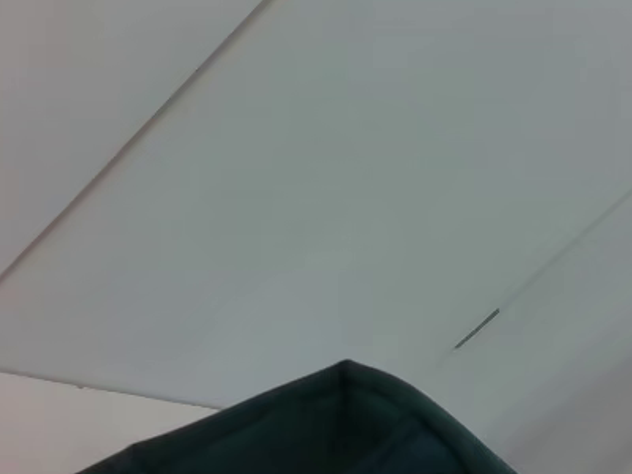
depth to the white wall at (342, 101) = 43.4 cm.
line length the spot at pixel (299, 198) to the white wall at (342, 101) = 6.0 cm.
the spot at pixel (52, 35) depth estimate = 33.6 cm.
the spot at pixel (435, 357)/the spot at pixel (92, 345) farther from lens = The spot at pixel (435, 357).
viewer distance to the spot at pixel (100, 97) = 36.5 cm.
